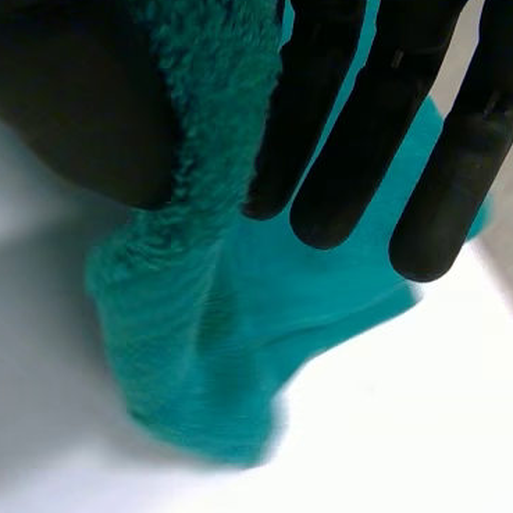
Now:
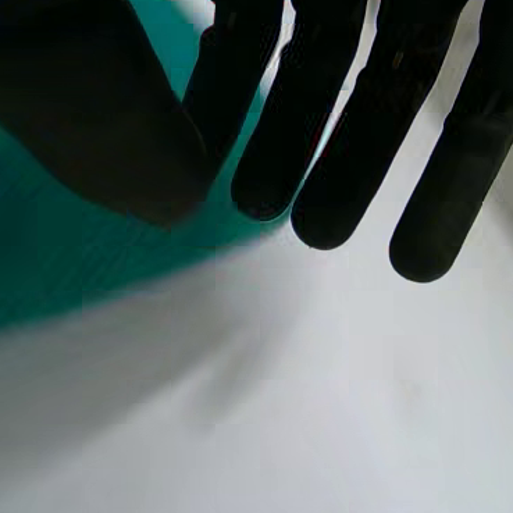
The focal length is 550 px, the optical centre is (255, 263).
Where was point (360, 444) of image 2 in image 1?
[271, 469]
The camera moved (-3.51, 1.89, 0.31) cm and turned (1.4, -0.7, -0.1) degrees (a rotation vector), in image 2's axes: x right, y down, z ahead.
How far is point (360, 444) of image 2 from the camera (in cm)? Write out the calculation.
In image 1: (271, 469)
Lens distortion: small
Without the rotation = (271, 469) rotated by (-1.4, 0.7, 0.1) degrees = (278, 485)
Disparity in x = 278 - 360 = -82 px
Pixels from centre = 278 - 255 = 23 px
Depth = (focal length * move right - pixels from centre * move ahead) / disparity = (550 * (-3.51) - 23 * 0.31) / (-82) = (-1930.5 - 7.13) / (-82) = -1937.63 / (-82) = 23.6 cm
